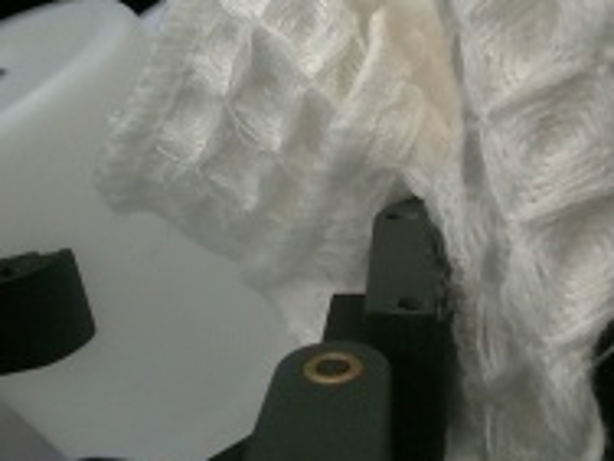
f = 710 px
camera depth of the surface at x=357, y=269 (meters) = 0.116
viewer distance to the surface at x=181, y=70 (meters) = 0.116
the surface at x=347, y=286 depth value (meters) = 0.119
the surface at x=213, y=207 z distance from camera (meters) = 0.121
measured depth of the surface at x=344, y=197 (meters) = 0.108
